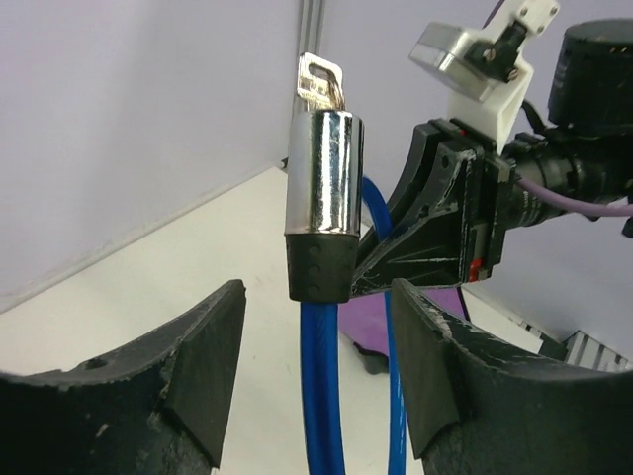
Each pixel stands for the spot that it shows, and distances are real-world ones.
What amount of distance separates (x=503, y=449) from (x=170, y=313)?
0.660 metres

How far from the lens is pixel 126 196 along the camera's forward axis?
680 millimetres

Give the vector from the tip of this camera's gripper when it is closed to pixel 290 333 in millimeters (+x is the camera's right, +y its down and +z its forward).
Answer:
(-52, 145, 503)

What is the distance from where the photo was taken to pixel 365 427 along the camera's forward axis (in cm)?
56.2

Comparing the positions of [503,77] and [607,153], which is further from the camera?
[607,153]

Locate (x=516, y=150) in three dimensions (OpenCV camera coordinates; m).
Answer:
(0.127, -0.056, 0.251)

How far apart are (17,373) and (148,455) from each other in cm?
64.4

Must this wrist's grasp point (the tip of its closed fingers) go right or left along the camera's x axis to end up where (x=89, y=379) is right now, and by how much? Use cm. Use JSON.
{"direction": "left", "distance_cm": 3.4}

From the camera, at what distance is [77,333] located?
600mm

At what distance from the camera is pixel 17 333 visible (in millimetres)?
586

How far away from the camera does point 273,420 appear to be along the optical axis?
553 millimetres

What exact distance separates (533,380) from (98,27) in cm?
63.1

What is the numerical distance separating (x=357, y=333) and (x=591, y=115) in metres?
0.490

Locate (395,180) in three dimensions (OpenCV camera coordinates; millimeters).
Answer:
(158, -122, 841)

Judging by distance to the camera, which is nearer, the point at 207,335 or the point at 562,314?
the point at 207,335

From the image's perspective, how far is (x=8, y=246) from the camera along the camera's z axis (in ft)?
1.849

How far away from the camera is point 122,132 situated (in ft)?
1.995

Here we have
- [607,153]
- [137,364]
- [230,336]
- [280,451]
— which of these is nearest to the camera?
[137,364]

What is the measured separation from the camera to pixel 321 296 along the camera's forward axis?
0.119 metres

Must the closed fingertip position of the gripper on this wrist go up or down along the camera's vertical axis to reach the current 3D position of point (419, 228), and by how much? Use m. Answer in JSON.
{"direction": "up", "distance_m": 0.025}

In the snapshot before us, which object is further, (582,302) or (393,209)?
(582,302)

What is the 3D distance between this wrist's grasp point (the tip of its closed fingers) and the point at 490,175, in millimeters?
132

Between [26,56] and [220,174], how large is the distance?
409 millimetres

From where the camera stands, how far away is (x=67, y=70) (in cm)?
50.2

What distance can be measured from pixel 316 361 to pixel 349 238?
0.040 metres

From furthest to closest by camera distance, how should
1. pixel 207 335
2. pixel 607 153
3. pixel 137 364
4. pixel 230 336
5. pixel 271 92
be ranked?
pixel 271 92, pixel 607 153, pixel 230 336, pixel 207 335, pixel 137 364

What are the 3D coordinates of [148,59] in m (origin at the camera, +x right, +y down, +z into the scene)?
(-0.263, -0.268, 0.579)
